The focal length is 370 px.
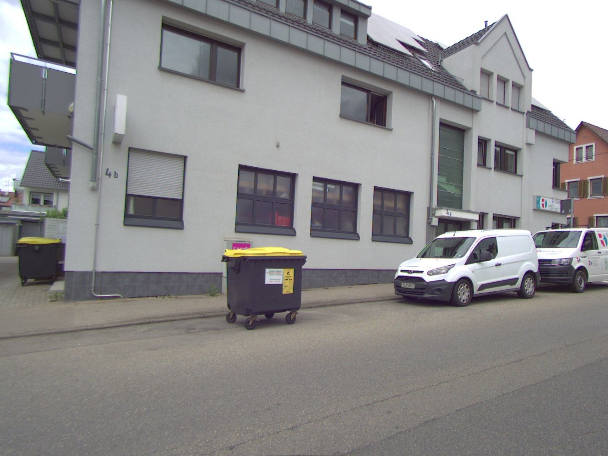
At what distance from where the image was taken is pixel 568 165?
1146 inches

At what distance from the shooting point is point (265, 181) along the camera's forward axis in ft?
36.9

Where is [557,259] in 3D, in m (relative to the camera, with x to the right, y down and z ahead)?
(7.68, 0.91, 11.30)

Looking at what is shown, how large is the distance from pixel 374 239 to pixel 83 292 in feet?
28.2

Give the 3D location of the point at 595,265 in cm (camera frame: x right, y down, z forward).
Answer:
(926, 115, 1183)

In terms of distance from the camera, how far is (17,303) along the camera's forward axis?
774 cm

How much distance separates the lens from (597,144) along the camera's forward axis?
90.8 feet

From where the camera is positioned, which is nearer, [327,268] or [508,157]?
[327,268]

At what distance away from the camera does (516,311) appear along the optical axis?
24.7ft

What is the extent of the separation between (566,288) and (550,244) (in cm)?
136

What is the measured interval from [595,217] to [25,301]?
1338 inches

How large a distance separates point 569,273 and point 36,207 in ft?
140

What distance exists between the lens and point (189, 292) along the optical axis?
9.61m

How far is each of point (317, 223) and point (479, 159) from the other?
28.2 feet

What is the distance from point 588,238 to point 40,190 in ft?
146

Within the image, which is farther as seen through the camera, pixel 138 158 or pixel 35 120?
pixel 35 120

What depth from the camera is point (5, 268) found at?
14.4 m

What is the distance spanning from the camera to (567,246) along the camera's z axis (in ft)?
37.2

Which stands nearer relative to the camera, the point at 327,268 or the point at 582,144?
the point at 327,268

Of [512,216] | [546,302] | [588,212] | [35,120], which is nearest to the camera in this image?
[546,302]

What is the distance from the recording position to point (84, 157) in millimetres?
8486

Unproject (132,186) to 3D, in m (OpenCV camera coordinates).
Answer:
(-4.17, -0.98, 9.13)

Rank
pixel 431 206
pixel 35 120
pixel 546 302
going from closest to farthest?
pixel 546 302 < pixel 35 120 < pixel 431 206
